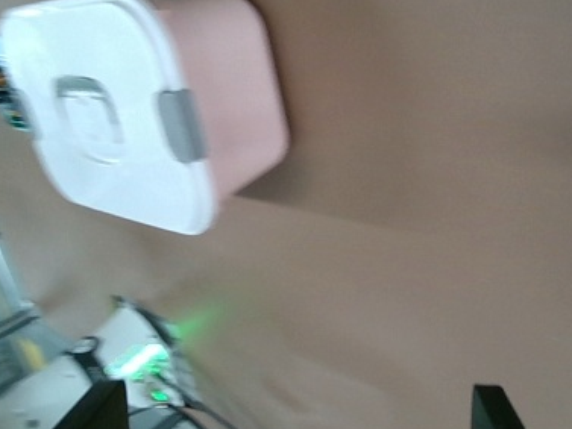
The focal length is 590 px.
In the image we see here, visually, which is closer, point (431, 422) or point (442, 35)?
point (442, 35)

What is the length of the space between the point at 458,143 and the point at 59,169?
487 mm

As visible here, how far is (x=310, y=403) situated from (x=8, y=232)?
40.67 inches

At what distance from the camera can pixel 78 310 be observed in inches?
56.73

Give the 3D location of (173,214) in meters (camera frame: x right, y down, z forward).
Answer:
(-0.109, -0.001, 0.592)

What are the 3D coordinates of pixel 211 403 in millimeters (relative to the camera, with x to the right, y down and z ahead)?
(-136, 354, 1134)

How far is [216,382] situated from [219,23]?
708 mm

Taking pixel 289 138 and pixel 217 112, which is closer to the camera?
pixel 217 112

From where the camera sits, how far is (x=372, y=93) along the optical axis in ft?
1.796

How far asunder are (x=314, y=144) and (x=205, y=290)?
40.5cm

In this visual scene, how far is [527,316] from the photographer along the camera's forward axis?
0.532 metres

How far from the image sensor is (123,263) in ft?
3.717

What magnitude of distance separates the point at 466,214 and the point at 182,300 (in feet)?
2.027

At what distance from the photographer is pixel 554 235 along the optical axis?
478mm

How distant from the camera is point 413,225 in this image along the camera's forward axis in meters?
0.583

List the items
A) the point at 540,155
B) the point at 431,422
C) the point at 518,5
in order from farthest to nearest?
the point at 431,422, the point at 540,155, the point at 518,5

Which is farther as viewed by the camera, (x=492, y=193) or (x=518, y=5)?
(x=492, y=193)

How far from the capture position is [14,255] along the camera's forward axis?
1619mm

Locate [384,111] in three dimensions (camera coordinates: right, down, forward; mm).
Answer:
(94, -98, 548)

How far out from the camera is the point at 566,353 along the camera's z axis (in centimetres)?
52.0

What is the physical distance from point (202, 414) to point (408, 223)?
2.505ft

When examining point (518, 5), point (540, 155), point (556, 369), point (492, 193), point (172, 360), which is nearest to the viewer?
point (518, 5)

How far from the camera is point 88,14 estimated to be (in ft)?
1.779
